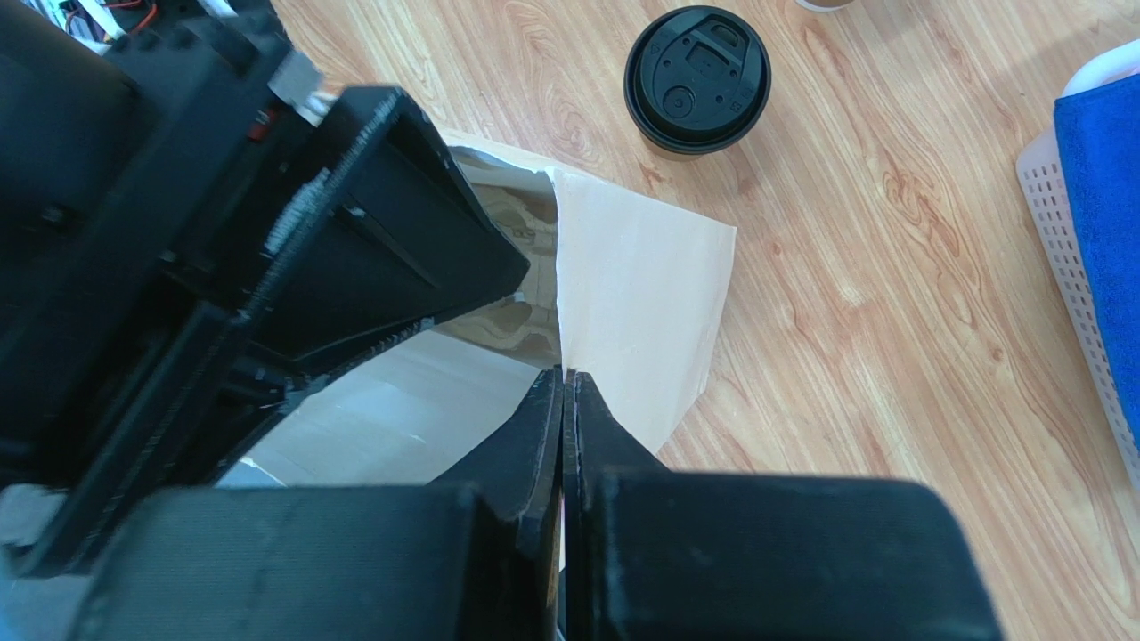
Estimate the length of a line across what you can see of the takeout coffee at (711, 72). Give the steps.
True span ≈ 8.5 cm
Edges: (630, 113), (763, 47)
Apparent span = √((763 − 630)² + (113 − 47)²) = 148 px
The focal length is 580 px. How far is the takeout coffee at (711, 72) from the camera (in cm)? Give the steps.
Depth = focal length × true span / apparent span = 580 × 8.5 / 148 = 33.3 cm
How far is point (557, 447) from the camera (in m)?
0.10
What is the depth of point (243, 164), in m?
0.11
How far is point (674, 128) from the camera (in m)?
0.34
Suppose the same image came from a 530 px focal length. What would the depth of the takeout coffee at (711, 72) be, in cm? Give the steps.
Depth = focal length × true span / apparent span = 530 × 8.5 / 148 = 30.4 cm
